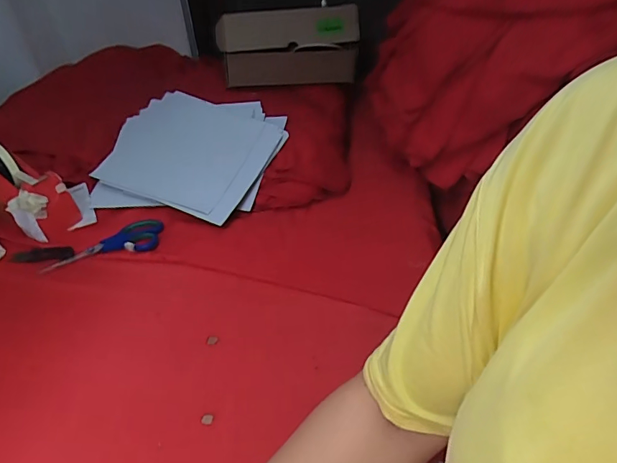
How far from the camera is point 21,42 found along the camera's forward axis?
3.355ft

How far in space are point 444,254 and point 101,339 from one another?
0.43 metres

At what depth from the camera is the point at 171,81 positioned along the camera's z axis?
1073 millimetres

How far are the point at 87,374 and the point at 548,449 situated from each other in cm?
46.4

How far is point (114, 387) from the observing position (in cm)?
47.9

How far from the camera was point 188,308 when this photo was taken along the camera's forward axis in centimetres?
55.9

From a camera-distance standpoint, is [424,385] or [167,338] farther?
[167,338]

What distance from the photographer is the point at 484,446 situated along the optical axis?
0.763 ft

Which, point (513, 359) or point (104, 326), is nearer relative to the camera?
point (513, 359)

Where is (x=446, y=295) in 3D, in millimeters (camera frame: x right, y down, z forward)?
(86, 40, 283)

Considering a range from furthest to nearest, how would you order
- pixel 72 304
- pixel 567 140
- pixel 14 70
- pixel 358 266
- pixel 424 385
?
pixel 14 70
pixel 358 266
pixel 72 304
pixel 424 385
pixel 567 140

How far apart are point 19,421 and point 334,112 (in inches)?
27.93

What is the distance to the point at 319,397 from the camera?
48.5 centimetres

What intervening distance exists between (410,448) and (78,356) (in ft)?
1.28

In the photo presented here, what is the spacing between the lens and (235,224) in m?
0.68

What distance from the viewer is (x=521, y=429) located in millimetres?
215

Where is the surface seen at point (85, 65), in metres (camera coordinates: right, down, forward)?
(-0.577, -0.430, 1.096)

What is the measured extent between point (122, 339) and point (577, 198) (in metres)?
0.50

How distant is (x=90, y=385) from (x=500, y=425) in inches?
16.97

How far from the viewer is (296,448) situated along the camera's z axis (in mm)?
326

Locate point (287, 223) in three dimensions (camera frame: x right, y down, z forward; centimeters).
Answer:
(-3.5, -1.2, 70.6)

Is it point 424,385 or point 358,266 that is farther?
point 358,266

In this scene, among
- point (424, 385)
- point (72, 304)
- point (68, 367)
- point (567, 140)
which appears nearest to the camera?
point (567, 140)
